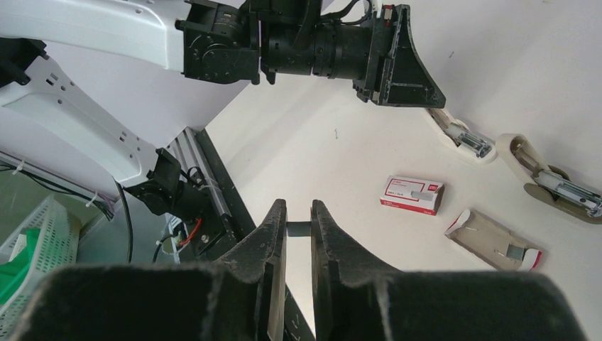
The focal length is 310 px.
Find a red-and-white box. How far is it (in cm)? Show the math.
Pixel: (414, 195)
Endpoints: (383, 187), (440, 199)
Size in pixels = √((440 − 383)² + (199 − 187)²) = 58 px
Actual size ≈ 6.7 cm
Distance from the camera = focal length × actual size ÷ size in pixels = 310 × 6.7 ÷ 58 = 35.8 cm
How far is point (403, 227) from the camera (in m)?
0.36
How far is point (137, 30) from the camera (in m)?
0.29
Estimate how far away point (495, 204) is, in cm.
32.0
